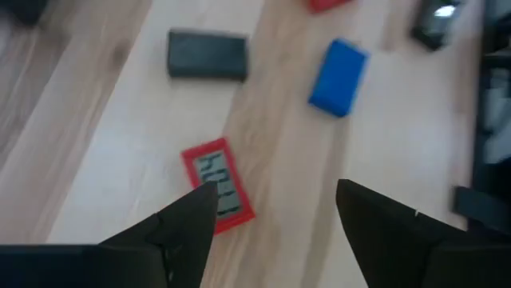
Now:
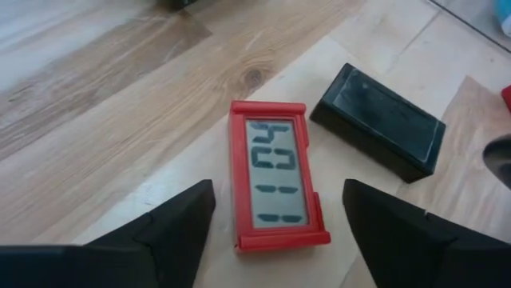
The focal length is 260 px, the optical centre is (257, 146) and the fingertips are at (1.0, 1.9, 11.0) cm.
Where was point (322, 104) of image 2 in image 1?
[171, 66]
